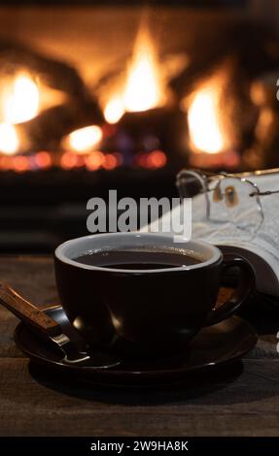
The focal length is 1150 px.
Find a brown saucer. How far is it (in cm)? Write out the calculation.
Pixel: (149, 371)
Edges: (18, 347), (252, 347)
Size in pixels = 252 - 18 = 234 px
True size ~ 14.4 cm
Distance from the camera = focal length * true size / size in pixels = 1150 * 14.4 / 234 = 70.8 cm
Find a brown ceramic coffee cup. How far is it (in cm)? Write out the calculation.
Pixel: (145, 293)
Edges: (59, 293), (248, 293)
Size in pixels = 248 - 59 = 189 px
True size ~ 11.4 cm
Distance from the camera = focal length * true size / size in pixels = 1150 * 11.4 / 189 = 69.4 cm
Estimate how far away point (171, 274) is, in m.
0.683
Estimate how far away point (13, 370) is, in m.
0.715
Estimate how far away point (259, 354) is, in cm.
74.7
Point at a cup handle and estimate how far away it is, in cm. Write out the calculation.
Pixel: (238, 292)
Edges: (214, 324), (246, 260)
Size in pixels = sqrt((246 - 214)**2 + (324 - 260)**2) = 72 px
True size ~ 4.6 cm
Distance from the camera = focal length * true size / size in pixels = 1150 * 4.6 / 72 = 73.5 cm
